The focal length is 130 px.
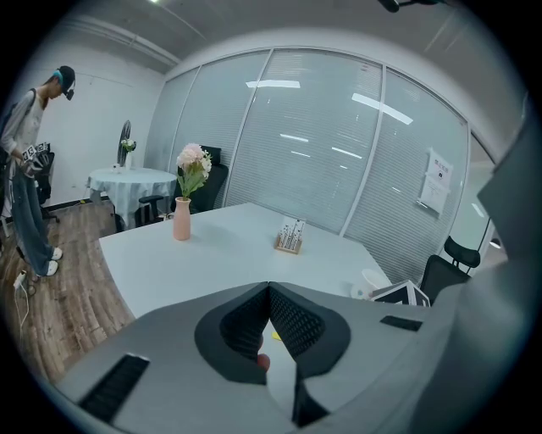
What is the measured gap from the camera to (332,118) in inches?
32.15

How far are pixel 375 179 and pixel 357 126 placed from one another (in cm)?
43.8

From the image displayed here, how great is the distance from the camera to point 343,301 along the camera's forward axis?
64 mm

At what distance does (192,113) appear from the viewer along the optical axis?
1255 millimetres

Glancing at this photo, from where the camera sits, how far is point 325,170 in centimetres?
92.3

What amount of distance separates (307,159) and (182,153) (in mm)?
887

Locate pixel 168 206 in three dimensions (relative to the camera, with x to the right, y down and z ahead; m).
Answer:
(-1.485, -0.150, 1.549)

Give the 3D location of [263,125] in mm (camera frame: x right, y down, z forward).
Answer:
(-68, -816, 1006)

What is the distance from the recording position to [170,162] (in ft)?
5.069

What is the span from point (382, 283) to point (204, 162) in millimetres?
680

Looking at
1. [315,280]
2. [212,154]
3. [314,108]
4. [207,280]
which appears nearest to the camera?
[207,280]

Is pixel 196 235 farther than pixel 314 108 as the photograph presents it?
No

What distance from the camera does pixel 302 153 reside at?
0.952 meters

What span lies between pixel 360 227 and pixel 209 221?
1.069m

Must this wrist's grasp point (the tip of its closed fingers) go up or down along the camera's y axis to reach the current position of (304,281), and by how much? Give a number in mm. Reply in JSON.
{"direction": "down", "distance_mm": 149}

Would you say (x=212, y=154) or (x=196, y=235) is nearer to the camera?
(x=196, y=235)

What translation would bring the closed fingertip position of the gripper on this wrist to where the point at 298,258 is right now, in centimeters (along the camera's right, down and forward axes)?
(9.9, 11.3, 37.5)

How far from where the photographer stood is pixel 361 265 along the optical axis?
1.801 feet

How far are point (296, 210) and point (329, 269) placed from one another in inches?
25.63

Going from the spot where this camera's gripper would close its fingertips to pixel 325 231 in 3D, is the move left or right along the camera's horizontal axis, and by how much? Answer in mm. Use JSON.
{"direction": "right", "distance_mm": 412}

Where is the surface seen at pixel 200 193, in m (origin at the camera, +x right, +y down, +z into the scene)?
(-0.694, -0.226, 1.147)

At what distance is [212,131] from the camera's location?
1200 mm

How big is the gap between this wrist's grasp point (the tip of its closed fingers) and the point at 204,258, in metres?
0.313

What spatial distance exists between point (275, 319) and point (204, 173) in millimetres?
427

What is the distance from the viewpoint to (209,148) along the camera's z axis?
113.0 cm

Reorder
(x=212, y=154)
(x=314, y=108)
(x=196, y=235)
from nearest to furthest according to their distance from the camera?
(x=196, y=235) < (x=314, y=108) < (x=212, y=154)

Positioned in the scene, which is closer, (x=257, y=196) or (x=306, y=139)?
(x=306, y=139)
